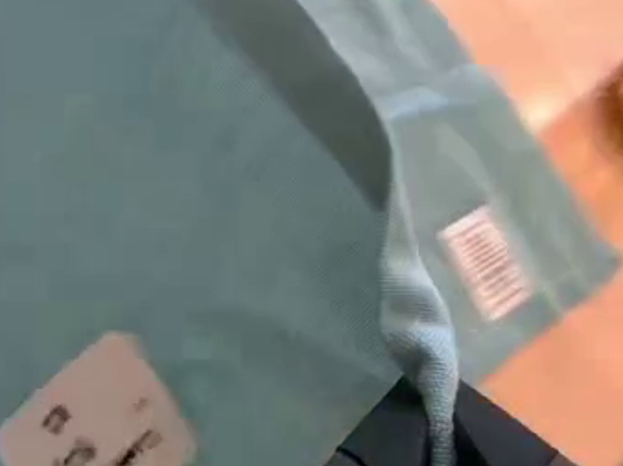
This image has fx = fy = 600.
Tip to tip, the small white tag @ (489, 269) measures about 4.2 cm.
